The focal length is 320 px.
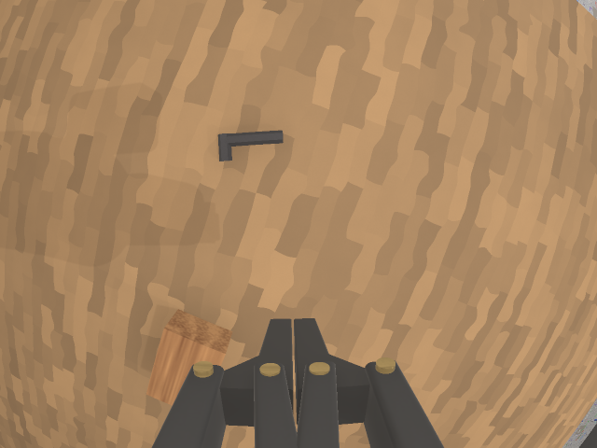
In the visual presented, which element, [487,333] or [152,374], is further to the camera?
[487,333]

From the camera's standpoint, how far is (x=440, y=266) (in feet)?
0.683

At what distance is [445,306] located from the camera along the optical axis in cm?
21.4

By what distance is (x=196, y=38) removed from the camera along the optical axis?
17.6 cm

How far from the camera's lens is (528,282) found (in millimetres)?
215

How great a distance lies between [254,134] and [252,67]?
0.044m

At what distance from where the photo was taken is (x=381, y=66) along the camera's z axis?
0.606 ft

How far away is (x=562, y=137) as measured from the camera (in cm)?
19.7

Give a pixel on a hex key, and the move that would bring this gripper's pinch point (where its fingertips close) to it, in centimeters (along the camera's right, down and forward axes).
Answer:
[245, 140], offset (-2.9, -8.4, 8.4)

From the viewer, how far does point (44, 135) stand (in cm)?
18.0

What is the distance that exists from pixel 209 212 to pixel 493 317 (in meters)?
0.228

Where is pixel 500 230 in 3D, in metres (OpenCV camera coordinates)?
(0.149, 0.004, 0.206)

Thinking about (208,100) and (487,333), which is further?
(487,333)

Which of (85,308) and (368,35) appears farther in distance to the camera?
(85,308)

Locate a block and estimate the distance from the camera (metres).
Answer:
(185,351), 0.179 metres

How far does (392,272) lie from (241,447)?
196 mm

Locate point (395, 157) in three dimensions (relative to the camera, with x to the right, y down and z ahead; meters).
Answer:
(0.062, -0.042, 0.195)

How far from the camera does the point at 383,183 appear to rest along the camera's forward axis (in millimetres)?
197

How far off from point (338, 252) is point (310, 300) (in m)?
0.036
